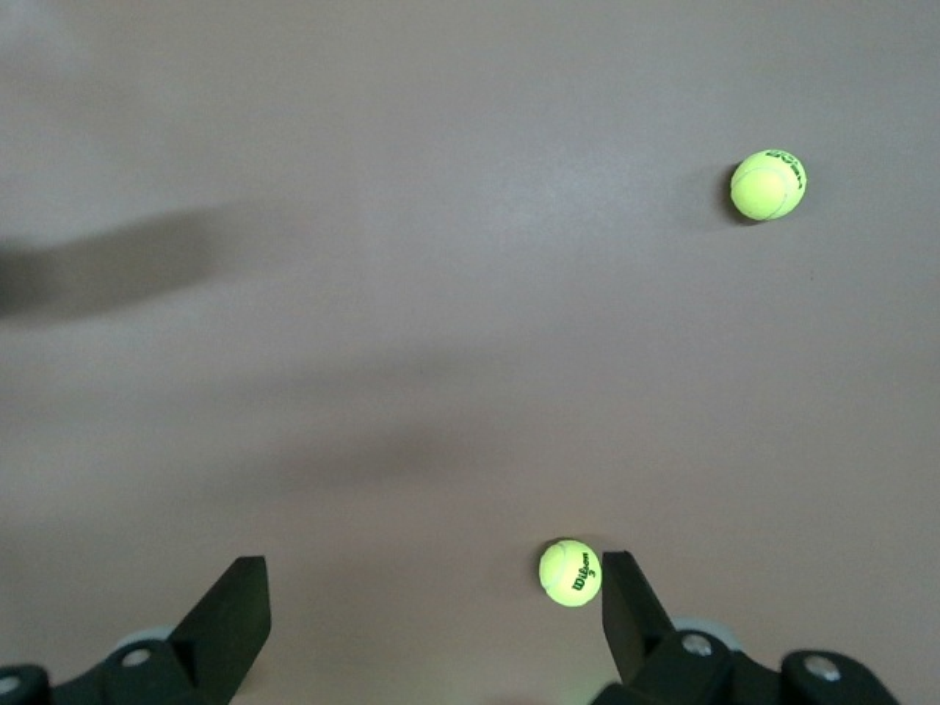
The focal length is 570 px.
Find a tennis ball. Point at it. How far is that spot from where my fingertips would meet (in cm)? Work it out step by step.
Where the fingertips would meet: pixel (436, 561), depth ≈ 16.4 cm
Tennis ball: pixel (768, 182), depth ≈ 54.1 cm
Ahead = object depth - fingertip depth = 54.1 - 16.4 = 37.7 cm
Right of the fingertips ≈ 29.4 cm
Down from the fingertips ≈ -22.5 cm
Distance = sqrt(ahead^2 + right^2 + down^2) = sqrt(37.7^2 + 29.4^2 + (-22.5)^2) = 52.8 cm
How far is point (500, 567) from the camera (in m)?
0.66
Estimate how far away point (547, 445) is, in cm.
64.0
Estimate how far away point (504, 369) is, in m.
0.63
